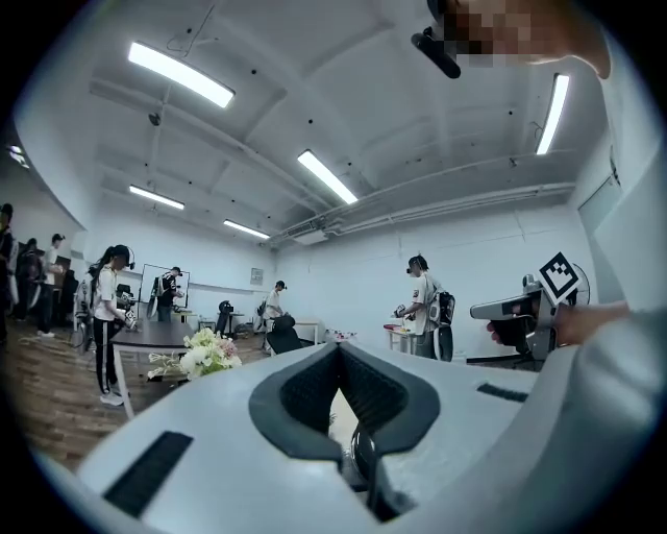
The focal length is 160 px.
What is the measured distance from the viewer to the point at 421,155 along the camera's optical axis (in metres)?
2.493

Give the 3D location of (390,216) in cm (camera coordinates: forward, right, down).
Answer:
(288.6, 107.2, -94.7)

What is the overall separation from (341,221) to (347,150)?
1.572 meters

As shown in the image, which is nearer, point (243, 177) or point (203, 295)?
point (243, 177)

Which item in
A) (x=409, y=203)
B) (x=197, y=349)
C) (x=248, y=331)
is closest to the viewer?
(x=197, y=349)

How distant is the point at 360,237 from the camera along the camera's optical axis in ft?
12.824

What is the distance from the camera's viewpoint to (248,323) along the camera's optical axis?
456.8 centimetres

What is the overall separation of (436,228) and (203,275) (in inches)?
233.06

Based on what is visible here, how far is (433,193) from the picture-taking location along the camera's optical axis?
9.780 feet

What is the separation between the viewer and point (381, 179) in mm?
3153

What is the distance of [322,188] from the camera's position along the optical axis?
3.314 meters

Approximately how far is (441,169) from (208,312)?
681.3 centimetres

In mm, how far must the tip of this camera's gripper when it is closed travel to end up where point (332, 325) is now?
3908

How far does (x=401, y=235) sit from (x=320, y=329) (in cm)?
304.4

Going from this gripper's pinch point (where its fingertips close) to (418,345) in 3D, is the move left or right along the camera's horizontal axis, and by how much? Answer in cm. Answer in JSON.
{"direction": "right", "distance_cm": 95.6}

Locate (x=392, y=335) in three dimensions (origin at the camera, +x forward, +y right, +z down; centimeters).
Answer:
(236.3, 93.7, 114.5)

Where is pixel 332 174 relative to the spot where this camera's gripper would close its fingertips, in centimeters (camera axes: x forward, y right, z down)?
(188.4, -3.5, -130.1)

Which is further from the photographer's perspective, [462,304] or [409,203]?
[409,203]

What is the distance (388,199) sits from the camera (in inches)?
136.95

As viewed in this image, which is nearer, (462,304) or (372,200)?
(462,304)

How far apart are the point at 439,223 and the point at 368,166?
1878 mm

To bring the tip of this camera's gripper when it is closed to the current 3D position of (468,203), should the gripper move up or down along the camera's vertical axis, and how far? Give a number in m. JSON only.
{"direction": "up", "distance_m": 1.146}

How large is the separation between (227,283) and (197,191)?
2700 millimetres

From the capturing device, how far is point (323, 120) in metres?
1.902

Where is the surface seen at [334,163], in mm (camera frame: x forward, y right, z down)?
(2708, -17, -1955)

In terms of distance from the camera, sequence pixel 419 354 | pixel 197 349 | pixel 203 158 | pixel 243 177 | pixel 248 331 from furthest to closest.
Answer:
pixel 248 331, pixel 243 177, pixel 203 158, pixel 419 354, pixel 197 349

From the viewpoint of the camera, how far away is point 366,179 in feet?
10.192
